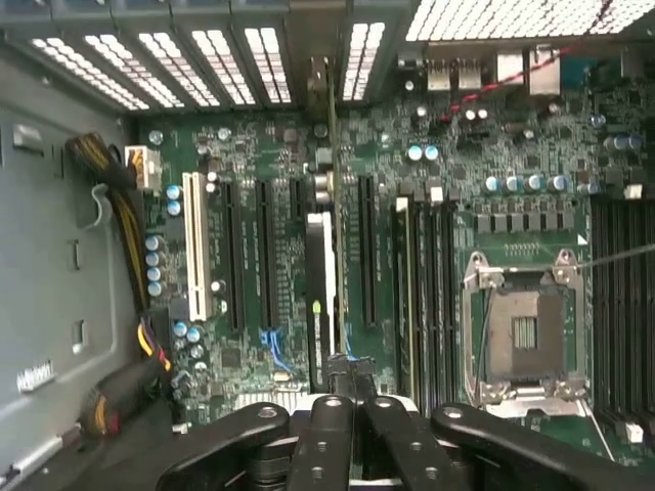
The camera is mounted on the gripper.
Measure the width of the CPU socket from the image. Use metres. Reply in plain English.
I'd say 0.077 metres.
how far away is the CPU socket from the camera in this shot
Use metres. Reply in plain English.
Its depth is about 0.248 metres.
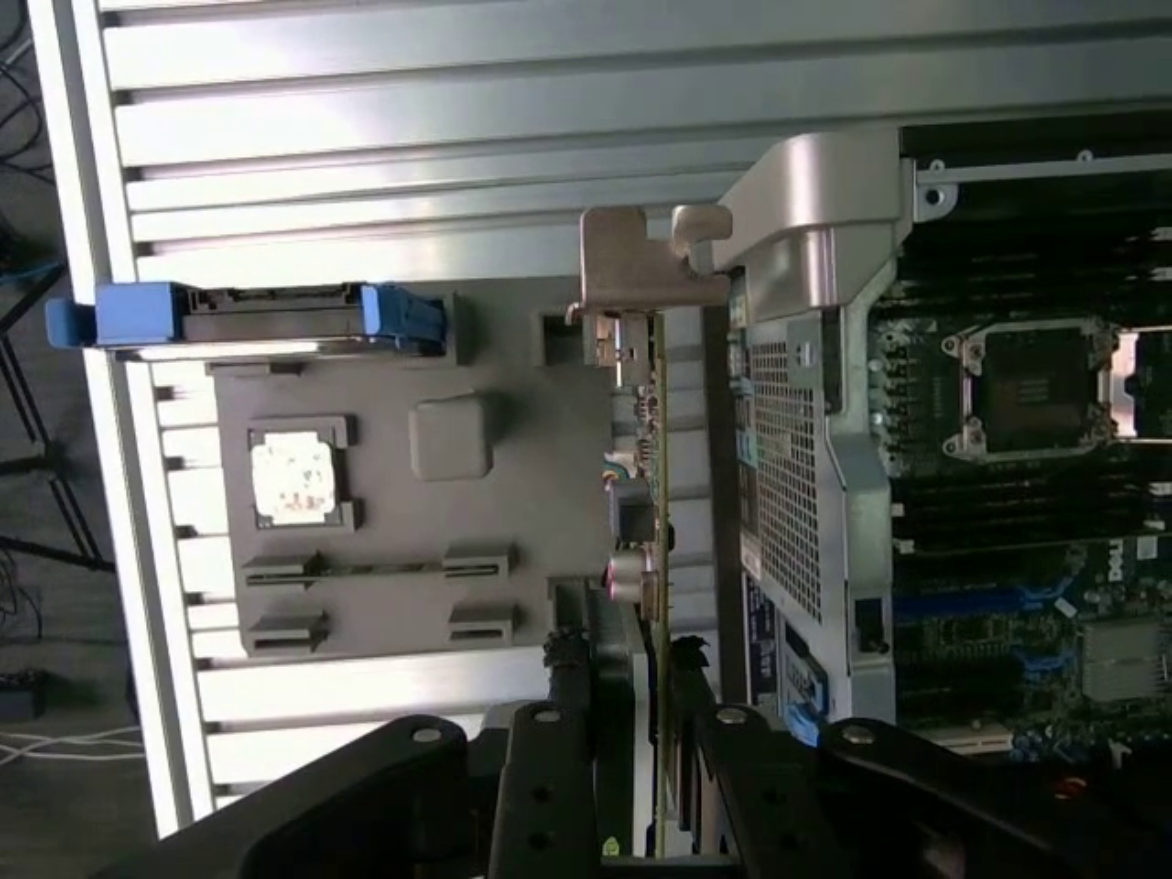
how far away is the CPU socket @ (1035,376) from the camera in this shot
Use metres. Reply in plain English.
Its depth is about 0.391 metres.
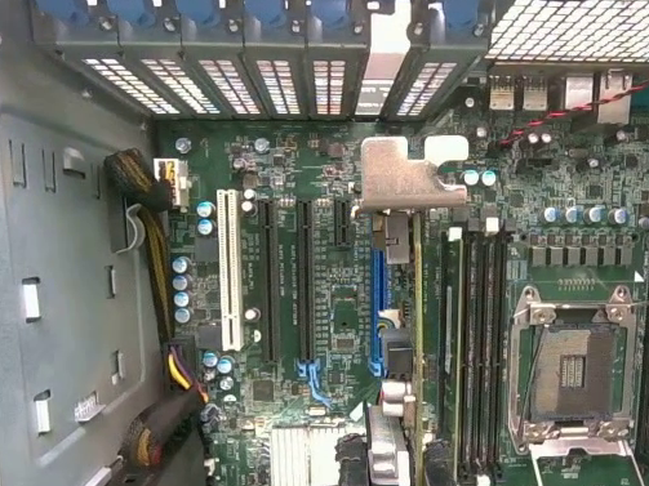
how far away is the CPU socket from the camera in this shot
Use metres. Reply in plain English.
Its depth is about 0.300 metres.
